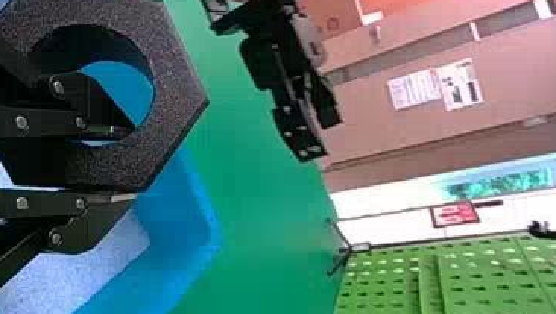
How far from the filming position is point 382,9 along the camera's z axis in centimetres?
264.0

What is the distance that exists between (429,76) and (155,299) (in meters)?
2.35

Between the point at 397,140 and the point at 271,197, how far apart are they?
1.86 m

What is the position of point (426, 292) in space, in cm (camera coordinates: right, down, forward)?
(38.8, 35.5, 86.1)

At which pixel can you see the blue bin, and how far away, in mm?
(187, 252), 345 mm

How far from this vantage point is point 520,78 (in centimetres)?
206.3

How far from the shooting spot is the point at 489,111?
2.15 meters

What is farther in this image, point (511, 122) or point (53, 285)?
point (511, 122)

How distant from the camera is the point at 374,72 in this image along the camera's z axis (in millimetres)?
2464

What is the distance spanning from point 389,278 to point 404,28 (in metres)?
1.96

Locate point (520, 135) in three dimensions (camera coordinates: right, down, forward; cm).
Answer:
(154.5, -13.6, 212.8)

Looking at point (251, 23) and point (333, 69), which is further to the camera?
point (333, 69)

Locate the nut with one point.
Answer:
(172,93)

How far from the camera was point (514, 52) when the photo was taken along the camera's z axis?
6.735 ft

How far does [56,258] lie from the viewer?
288mm

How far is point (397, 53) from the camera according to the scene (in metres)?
2.43

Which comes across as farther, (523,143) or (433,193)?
(433,193)

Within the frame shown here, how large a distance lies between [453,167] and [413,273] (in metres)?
1.56

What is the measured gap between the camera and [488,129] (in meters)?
2.18
